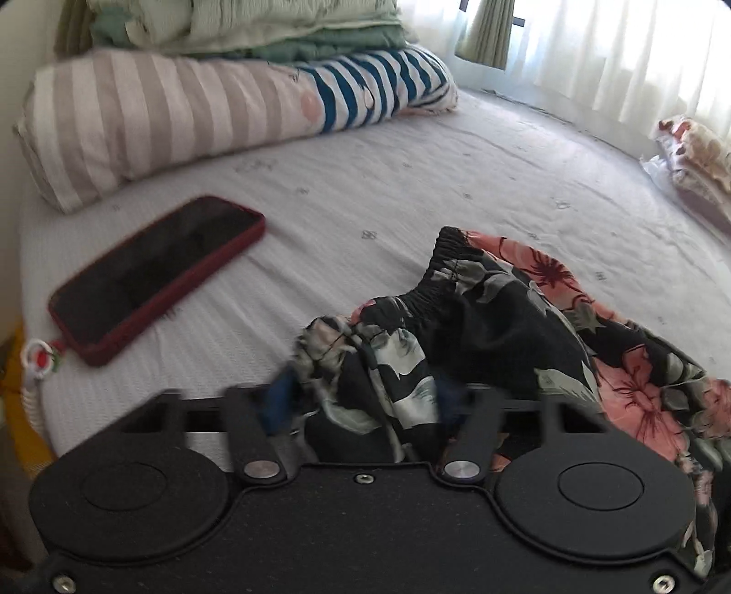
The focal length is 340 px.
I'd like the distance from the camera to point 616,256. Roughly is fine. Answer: 323 mm
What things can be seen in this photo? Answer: A phone, floral fabric, a bolster, folded bedding, curtains and a gripper.
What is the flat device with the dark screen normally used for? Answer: It is a phone, normally used for calling, messaging and browsing the internet.
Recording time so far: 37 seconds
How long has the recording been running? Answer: 37 seconds
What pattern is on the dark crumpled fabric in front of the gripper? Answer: It has a print of flowers and leaves.
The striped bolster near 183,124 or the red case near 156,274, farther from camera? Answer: the striped bolster
